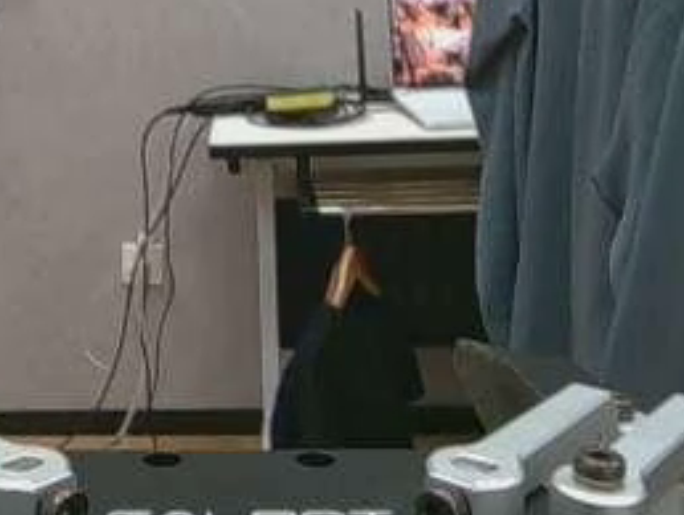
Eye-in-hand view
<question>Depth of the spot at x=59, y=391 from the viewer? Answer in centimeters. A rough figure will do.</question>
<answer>224 cm</answer>
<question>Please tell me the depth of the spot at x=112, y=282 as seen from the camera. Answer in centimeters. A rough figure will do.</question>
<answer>218 cm</answer>
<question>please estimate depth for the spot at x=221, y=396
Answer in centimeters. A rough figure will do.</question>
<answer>227 cm</answer>
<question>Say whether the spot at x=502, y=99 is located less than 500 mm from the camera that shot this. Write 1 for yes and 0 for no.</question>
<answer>0</answer>
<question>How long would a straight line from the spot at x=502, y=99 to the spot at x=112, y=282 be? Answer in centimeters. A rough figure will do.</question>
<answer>129 cm</answer>
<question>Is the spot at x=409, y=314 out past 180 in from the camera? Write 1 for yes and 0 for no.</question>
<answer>0</answer>
